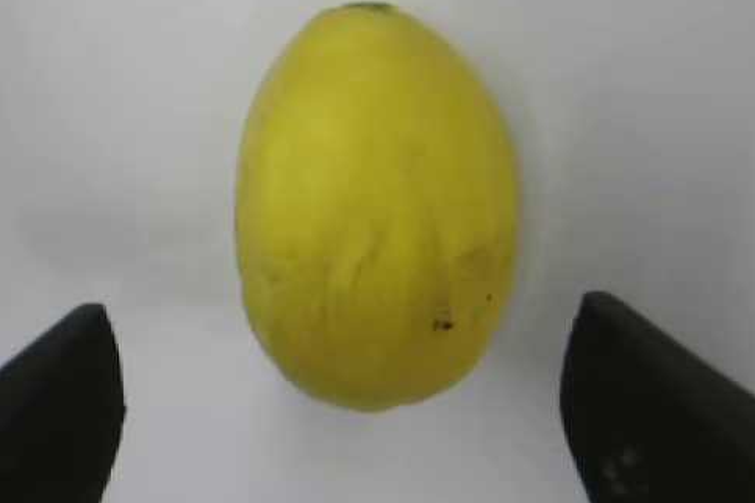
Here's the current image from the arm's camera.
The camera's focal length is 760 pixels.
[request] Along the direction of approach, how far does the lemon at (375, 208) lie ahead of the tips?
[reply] About 1.0 cm, forward only.
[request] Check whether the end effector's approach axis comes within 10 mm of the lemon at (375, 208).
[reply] no
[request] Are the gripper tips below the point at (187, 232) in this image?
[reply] Yes.
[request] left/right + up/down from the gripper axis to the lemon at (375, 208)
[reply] Move the gripper 0.5 cm right and 2.2 cm up.
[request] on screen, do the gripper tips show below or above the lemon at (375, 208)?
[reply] In the picture, the gripper tips are below the lemon at (375, 208).
